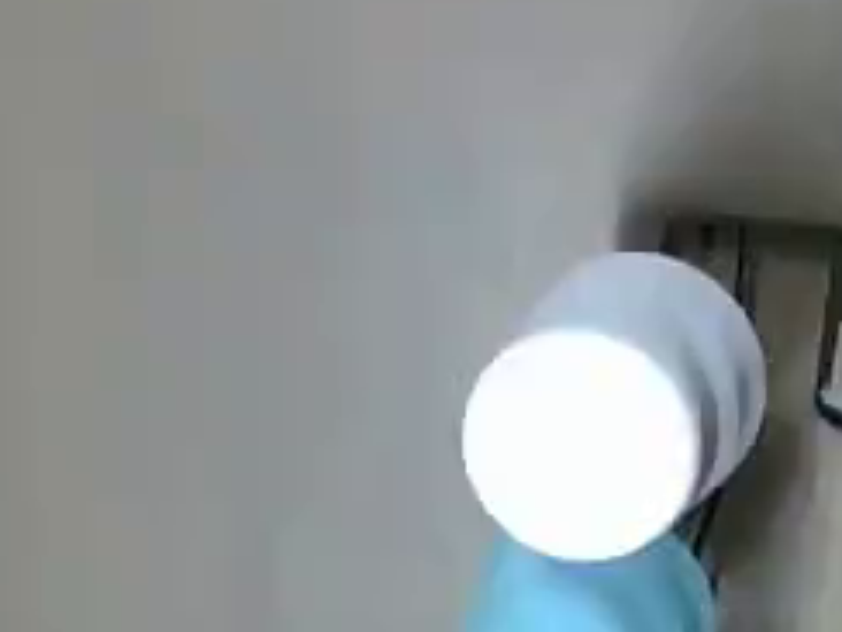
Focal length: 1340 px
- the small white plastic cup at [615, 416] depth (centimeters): 30.9
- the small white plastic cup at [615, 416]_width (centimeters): 5.7
